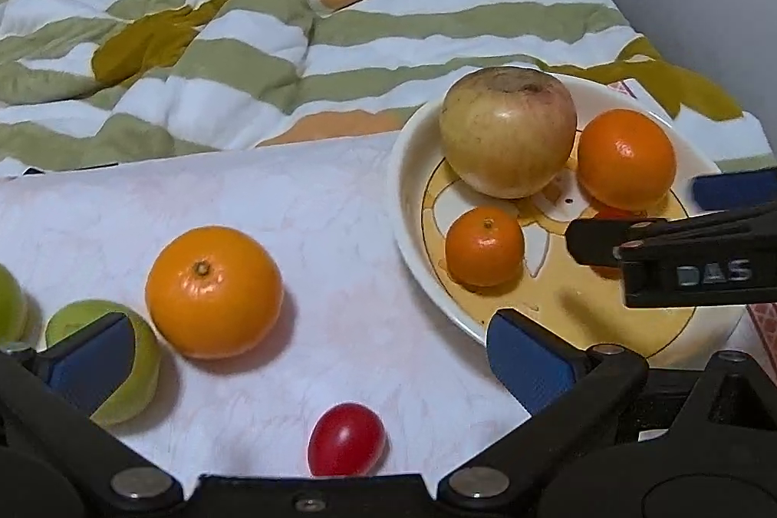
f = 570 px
**Question:** To pick up the large orange @ <212, 288>, how wide is it across, in inches? Format: JSON
**Answer:** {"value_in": 2.2}

**Question:** What distance separates the red cherry tomato @ <348, 437> from the large orange @ <212, 288>, in inches? Format: JSON
**Answer:** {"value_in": 3.1}

